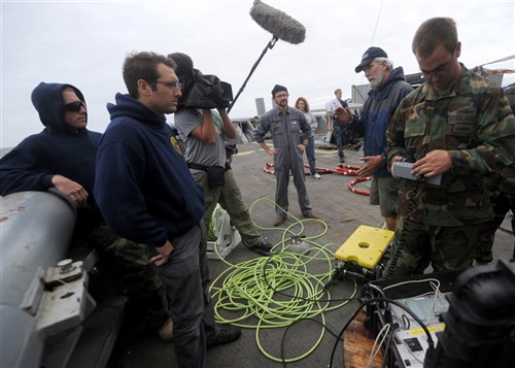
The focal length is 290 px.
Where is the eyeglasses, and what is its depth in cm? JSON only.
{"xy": [438, 69], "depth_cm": 129.0}
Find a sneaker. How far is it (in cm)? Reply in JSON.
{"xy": [226, 336], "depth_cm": 172.5}
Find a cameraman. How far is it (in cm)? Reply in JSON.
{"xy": [211, 147], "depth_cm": 218.5}
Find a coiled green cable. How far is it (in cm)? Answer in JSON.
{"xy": [278, 287], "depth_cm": 214.2}
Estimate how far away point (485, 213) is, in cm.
138.5
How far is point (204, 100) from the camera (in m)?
1.895
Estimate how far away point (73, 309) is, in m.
0.952
